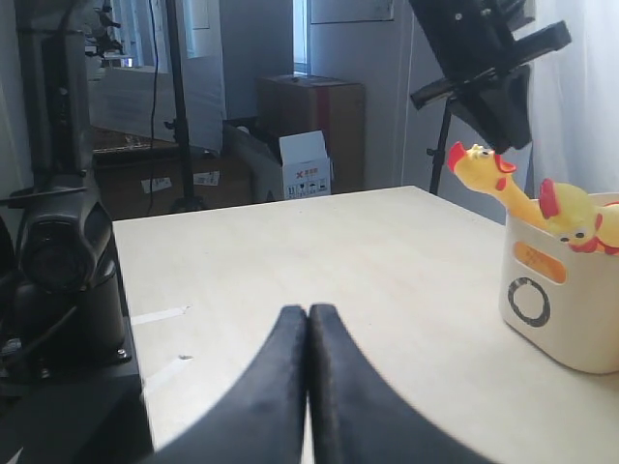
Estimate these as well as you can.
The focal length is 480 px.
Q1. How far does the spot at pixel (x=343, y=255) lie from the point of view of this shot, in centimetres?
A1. about 78.8cm

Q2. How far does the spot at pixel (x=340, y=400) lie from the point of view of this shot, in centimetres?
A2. about 7.5cm

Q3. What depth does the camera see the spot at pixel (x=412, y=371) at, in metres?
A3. about 0.512m

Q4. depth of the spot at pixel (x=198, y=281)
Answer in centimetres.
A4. about 69.3cm

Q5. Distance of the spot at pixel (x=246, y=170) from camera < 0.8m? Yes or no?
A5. no

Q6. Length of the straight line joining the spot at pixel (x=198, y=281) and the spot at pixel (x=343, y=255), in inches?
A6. about 9.4in

